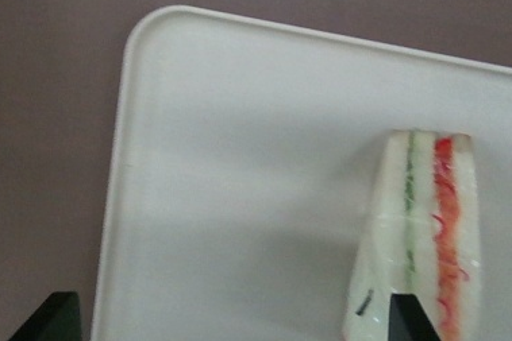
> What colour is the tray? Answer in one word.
White
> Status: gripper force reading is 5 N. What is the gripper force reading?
The gripper force reading is 5 N.
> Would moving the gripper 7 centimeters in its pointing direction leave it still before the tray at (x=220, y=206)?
yes
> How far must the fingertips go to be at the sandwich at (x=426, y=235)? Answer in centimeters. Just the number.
13.7
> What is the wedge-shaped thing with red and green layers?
A wrapped sandwich
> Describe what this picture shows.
A wrapped sandwich with red and green filling sits on a white tray on a brownish surface, with dark gripper tips at the bottom edge.
